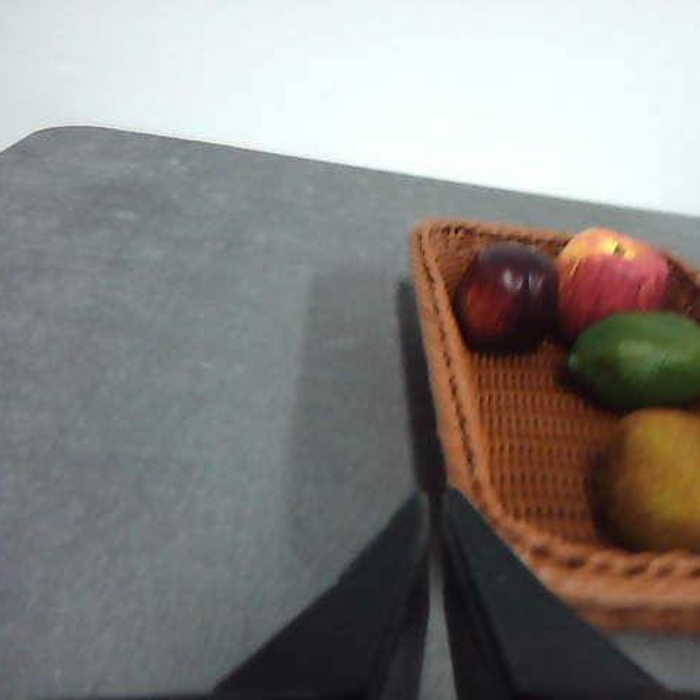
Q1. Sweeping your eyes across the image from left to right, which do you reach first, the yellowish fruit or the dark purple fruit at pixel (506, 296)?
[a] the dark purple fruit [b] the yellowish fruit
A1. [a]

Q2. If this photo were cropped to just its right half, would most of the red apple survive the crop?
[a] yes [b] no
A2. [a]

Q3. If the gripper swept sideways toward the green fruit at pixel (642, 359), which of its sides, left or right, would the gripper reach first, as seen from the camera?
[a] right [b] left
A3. [b]

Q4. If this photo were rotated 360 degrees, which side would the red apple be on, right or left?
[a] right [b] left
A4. [a]

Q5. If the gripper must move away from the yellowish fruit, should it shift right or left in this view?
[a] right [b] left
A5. [b]

